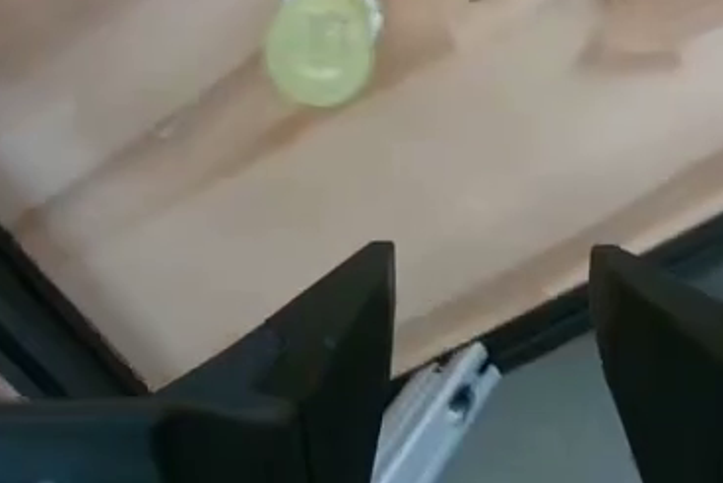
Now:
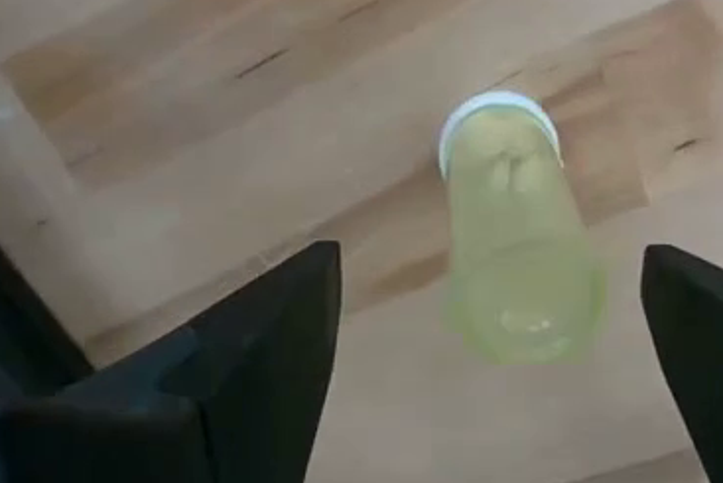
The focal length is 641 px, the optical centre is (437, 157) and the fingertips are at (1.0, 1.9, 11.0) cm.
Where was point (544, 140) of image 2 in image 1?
[367, 5]
